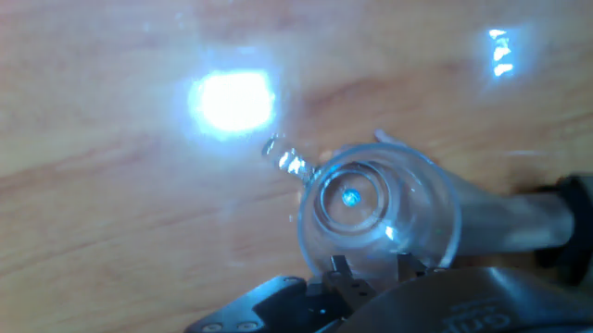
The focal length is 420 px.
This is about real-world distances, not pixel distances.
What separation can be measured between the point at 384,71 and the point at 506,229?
0.541 ft

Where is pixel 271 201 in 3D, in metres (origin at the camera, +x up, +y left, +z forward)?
(-0.029, 0.027, 0.366)

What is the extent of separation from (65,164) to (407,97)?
0.299 meters

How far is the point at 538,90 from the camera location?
36.6cm

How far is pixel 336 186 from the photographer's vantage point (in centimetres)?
35.9

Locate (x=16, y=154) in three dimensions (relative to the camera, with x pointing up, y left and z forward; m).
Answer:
(0.011, 0.244, 0.358)

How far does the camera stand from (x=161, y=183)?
1.190ft

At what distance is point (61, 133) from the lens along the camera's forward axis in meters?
0.358

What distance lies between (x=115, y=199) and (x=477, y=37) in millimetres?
342

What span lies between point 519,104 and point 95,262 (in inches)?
15.45

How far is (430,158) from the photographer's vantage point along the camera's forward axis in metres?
0.365

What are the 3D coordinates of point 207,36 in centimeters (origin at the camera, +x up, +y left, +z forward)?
(11.2, 8.1, 35.7)

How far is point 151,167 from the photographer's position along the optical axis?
0.362m

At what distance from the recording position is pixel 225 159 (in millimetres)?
363

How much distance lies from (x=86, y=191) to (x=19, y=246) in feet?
0.249

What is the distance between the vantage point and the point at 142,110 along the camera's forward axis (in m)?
0.359

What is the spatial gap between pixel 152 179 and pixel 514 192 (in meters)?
0.317

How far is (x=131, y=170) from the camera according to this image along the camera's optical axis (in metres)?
0.361
